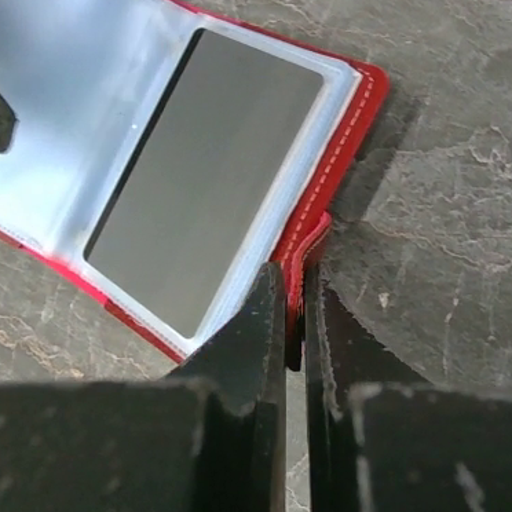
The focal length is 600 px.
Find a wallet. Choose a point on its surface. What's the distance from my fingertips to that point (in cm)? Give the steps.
Where the fingertips would meet: pixel (297, 274), depth ≈ 15.0 cm
Wallet: pixel (158, 185), depth ≈ 18.8 cm
Ahead = object depth - fingertip depth = 18.8 - 15.0 = 3.8 cm
Right of the fingertips ≈ -4.4 cm
Down from the fingertips ≈ -2.4 cm
Distance = sqrt(ahead^2 + right^2 + down^2) = sqrt(3.8^2 + (-4.4)^2 + (-2.4)^2) = 6.3 cm
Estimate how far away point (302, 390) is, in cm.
7.4
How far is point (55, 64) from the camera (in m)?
0.21
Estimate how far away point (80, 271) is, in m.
0.20
